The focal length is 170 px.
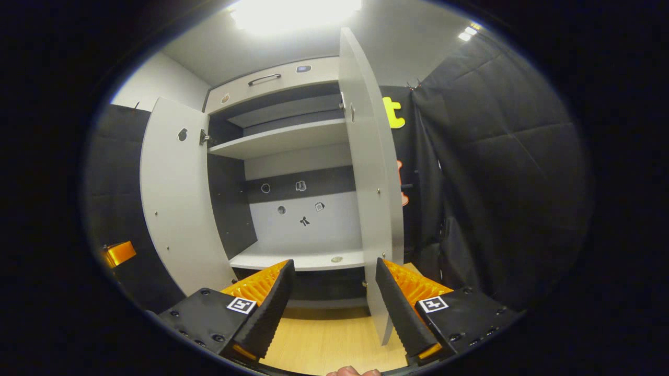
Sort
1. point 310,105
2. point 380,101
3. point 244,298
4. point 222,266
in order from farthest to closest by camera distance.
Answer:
point 310,105, point 222,266, point 380,101, point 244,298

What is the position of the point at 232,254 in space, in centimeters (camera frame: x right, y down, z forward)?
(-38.3, 26.3, 50.2)

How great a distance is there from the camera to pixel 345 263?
0.443 meters

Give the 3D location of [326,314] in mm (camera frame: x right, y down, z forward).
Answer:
(-45, 626, 571)

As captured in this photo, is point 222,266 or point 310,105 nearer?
point 222,266

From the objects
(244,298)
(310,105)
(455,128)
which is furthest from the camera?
(455,128)

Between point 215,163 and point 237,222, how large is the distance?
275mm

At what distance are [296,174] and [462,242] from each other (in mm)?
992

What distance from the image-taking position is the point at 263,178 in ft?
2.233

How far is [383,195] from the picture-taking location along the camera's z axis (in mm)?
175

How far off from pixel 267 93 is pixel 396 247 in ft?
1.872

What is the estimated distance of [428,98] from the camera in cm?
81.1

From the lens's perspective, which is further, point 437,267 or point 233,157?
point 437,267

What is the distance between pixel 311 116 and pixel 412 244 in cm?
102.1

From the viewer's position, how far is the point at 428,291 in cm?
7.9

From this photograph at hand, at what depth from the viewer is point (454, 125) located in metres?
0.647

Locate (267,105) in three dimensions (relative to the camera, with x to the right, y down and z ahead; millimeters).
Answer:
(-247, -351, 501)

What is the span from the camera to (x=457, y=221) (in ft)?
2.659

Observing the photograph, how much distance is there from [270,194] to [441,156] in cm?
95.4

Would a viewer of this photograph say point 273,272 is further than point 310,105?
No

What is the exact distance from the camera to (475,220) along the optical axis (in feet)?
2.078

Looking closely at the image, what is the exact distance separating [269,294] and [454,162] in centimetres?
98.3

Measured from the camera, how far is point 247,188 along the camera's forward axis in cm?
68.2
